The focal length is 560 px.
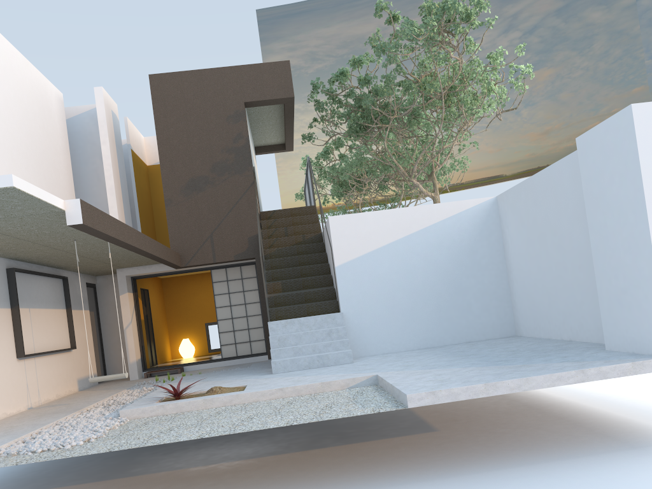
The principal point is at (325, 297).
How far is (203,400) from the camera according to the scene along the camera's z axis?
623cm

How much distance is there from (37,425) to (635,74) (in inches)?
804

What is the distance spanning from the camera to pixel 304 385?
20.7ft

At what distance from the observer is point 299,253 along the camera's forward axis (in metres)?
10.2

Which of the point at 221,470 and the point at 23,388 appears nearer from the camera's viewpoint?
the point at 221,470

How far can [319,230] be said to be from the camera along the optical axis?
35.1 feet

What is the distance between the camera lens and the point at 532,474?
4.59 m

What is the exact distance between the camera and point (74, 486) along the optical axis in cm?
614

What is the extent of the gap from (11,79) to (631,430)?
9.91m

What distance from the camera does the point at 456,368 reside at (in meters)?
5.99

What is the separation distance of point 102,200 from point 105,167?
1002mm

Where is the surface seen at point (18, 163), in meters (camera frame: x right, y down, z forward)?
(-4.81, -2.10, 8.79)

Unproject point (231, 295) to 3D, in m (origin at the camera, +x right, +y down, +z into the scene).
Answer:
(-1.95, -0.05, 11.56)

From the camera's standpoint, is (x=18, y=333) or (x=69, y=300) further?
(x=69, y=300)

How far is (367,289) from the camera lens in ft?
28.9

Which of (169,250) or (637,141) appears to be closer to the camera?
(637,141)

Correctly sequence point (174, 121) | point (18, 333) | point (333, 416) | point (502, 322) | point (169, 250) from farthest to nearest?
1. point (174, 121)
2. point (169, 250)
3. point (502, 322)
4. point (18, 333)
5. point (333, 416)

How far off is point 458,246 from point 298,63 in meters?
17.2

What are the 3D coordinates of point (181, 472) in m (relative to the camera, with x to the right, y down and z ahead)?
(-1.59, 1.91, 6.16)

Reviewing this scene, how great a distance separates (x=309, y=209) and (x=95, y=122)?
16.3ft

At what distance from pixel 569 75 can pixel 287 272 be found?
52.1 ft

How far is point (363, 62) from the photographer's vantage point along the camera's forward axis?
10.3m

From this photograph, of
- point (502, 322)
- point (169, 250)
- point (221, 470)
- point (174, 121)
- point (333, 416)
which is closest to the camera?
point (333, 416)
